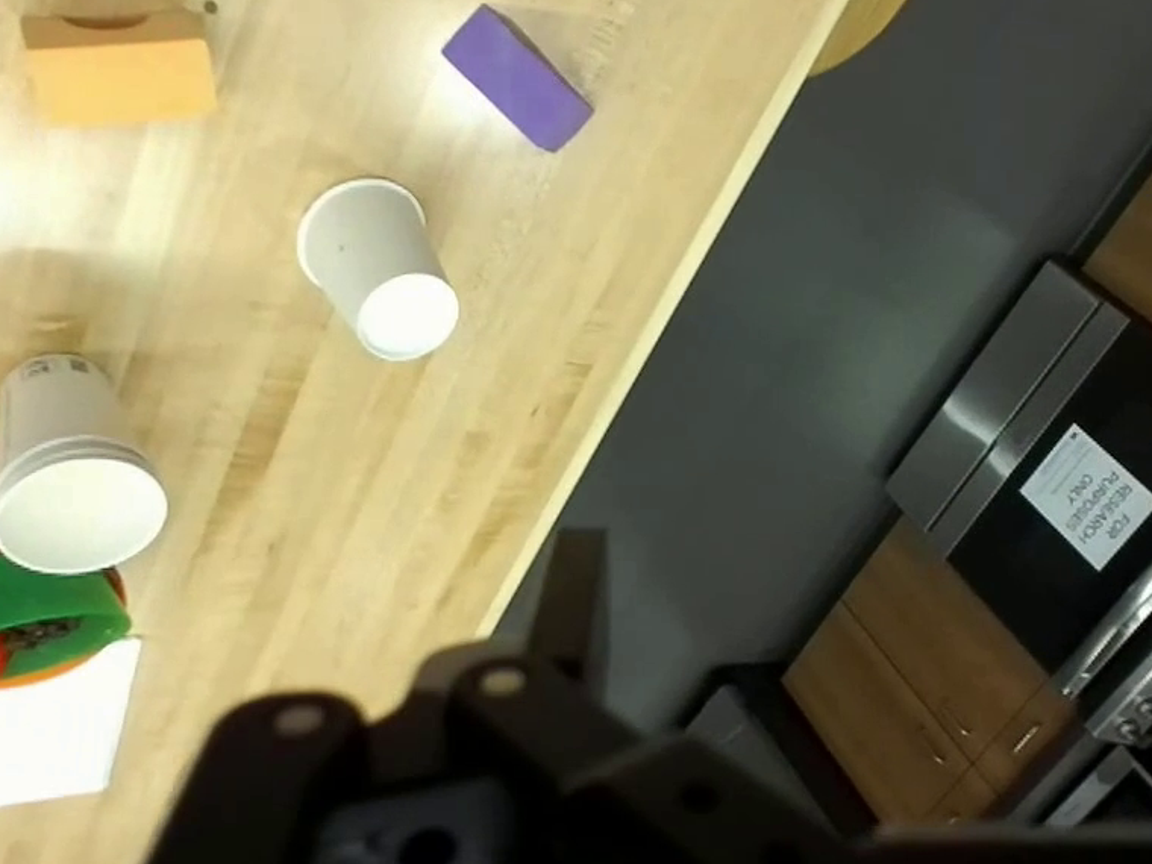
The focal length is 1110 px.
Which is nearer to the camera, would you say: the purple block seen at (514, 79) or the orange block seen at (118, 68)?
Closer: the orange block
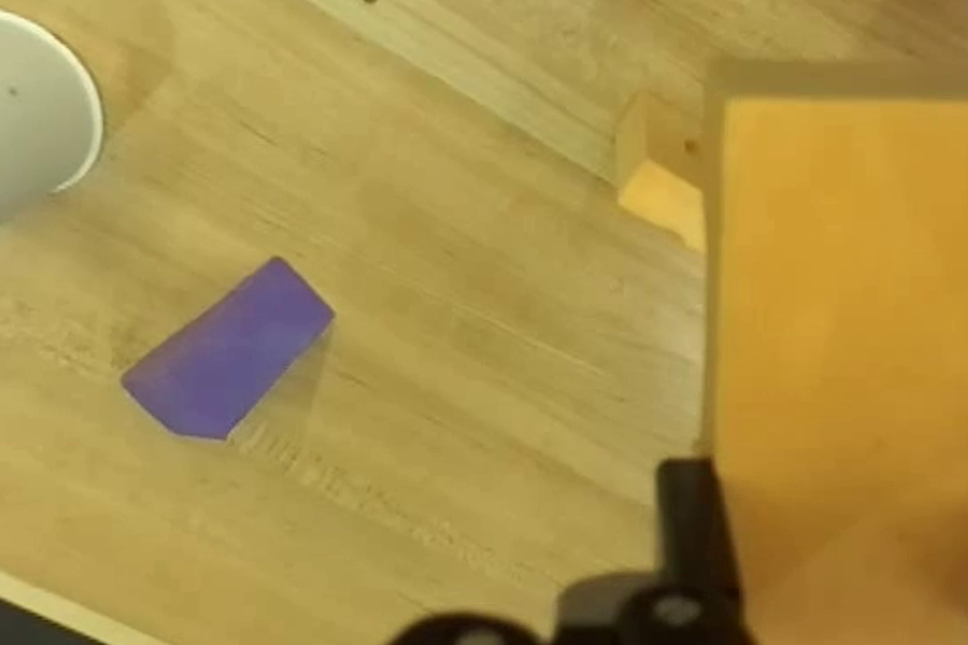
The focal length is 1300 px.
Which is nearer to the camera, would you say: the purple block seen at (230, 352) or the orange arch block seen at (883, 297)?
Closer: the orange arch block
